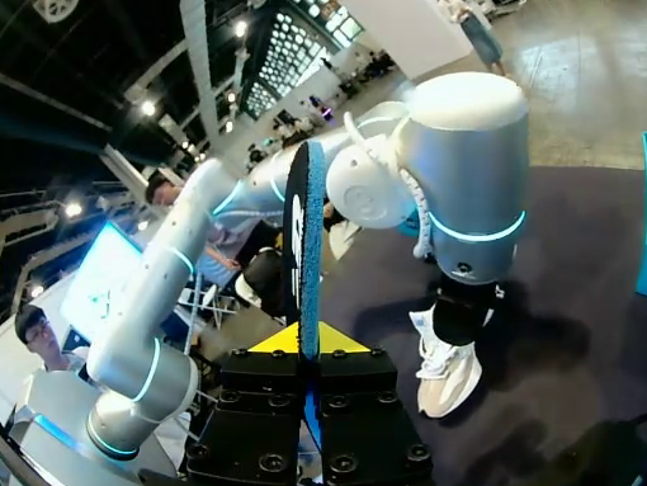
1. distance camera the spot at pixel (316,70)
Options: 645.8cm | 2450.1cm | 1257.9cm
645.8cm
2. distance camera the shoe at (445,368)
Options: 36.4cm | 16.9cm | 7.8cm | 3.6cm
36.4cm
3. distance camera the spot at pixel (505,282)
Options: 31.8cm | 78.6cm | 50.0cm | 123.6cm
50.0cm
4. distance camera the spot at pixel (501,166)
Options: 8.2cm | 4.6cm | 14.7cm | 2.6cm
14.7cm
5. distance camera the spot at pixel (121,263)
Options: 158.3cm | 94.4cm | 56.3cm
158.3cm
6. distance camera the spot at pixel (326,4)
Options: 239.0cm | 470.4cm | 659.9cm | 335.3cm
470.4cm
